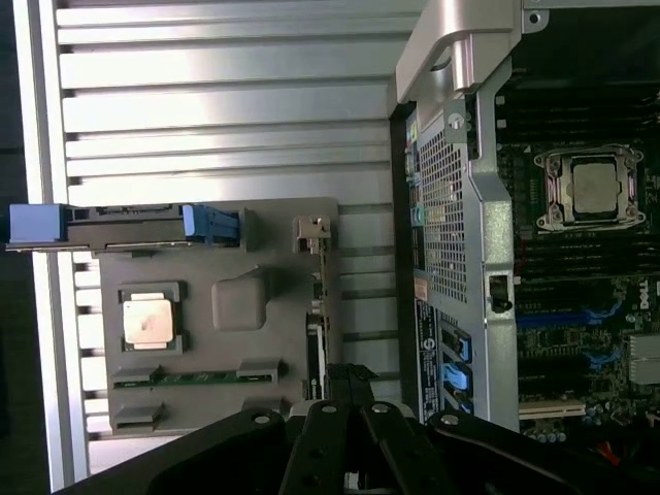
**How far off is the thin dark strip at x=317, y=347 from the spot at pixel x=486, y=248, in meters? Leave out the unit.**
0.146

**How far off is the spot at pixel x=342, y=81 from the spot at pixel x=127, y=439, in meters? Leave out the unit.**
0.393

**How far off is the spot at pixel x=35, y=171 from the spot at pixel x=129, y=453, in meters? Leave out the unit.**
0.279

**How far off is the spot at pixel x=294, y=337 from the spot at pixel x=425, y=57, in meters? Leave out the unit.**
0.254

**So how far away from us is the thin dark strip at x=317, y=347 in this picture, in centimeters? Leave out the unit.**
30.0

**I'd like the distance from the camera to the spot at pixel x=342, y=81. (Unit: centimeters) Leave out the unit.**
37.5

